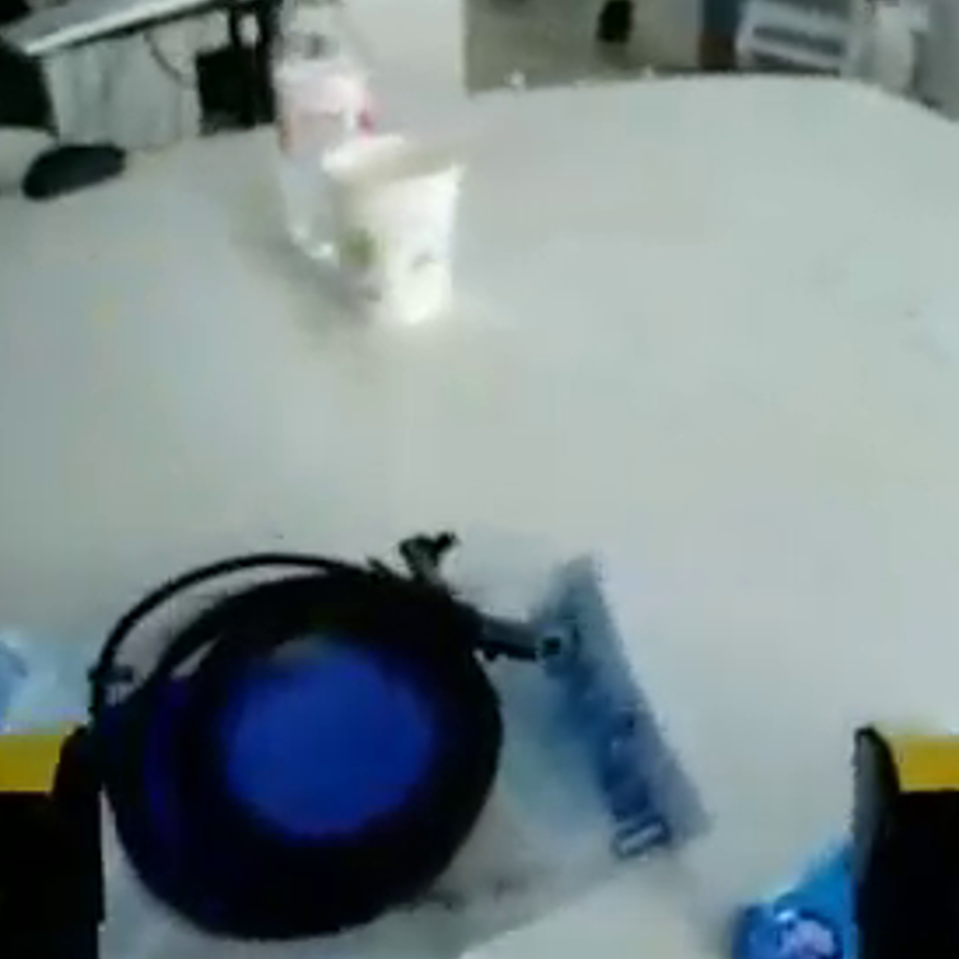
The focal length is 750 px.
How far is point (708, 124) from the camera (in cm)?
67.7
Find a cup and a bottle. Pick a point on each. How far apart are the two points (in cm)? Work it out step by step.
Cup: at (393, 190), depth ~ 32.7 cm
Bottle: at (323, 96), depth ~ 37.3 cm
Difference in the image plane ~ 8.4 cm
Depth difference = 37.3 - 32.7 = 4.6 cm
Straight-line distance = sqrt(difference in the image plane**2 + depth difference**2) = sqrt(8.4**2 + 4.6**2) = 9.6 cm
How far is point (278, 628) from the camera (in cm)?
20.8
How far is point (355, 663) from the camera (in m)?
0.21
